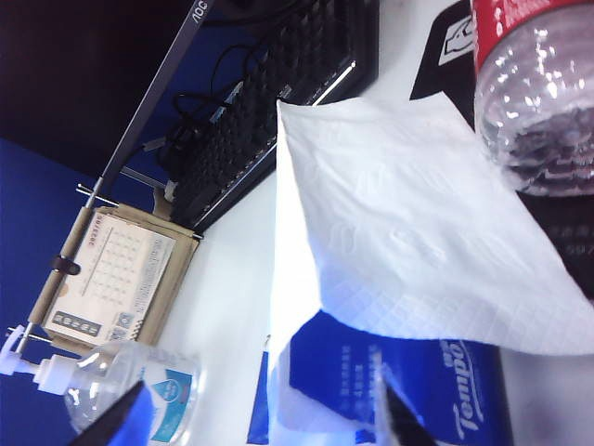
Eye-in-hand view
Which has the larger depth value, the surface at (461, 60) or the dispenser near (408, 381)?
surface at (461, 60)
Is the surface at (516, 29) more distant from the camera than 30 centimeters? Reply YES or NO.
NO
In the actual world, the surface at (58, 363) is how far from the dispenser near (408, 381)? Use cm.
32.8
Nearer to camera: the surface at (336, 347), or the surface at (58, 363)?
surface at (336, 347)
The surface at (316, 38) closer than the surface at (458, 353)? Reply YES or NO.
NO
